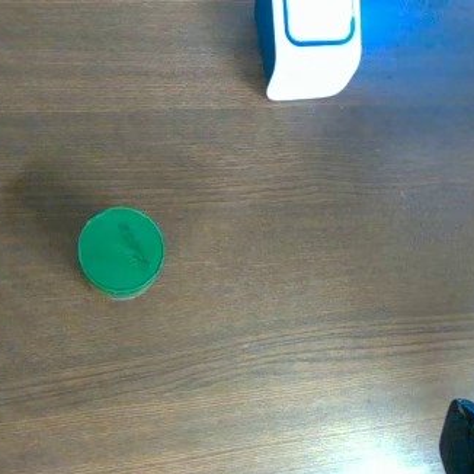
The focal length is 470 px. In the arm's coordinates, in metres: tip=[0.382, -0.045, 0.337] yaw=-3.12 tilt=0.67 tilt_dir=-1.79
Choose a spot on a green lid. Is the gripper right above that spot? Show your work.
Green lid: pixel (121, 246)
Where the gripper would land: (138, 370)
Offset right in the picture ~ -0.020 m
Offset up in the picture ~ 0.096 m
Picture right, in the arm's axes = (cos(yaw), sin(yaw)) = (cos(-3.12), sin(-3.12)) = (-1.000, -0.022)
Picture up, in the arm's axes = (-sin(yaw), cos(yaw)) = (0.022, -1.000)
Move = offset right * picture right + offset up * picture up = -0.020 * (-1.000, -0.022) + 0.096 * (0.022, -1.000) = (0.022, -0.096) m
New position = tip + move = (0.382, -0.045) + (0.022, -0.096) = (0.404, -0.141) m
Length of the move = sqrt(0.022**2 + (-0.096)**2) = 0.098 m
Lined up (within 0.02 m)? 0.098 >= 0.02, so no
